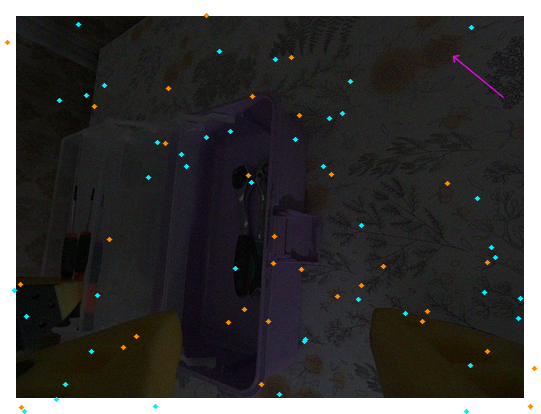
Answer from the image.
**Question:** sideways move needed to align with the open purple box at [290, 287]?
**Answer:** right 0.7 inches

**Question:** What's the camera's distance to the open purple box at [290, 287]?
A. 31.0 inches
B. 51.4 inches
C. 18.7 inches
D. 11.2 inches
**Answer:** D. 11.2 inches

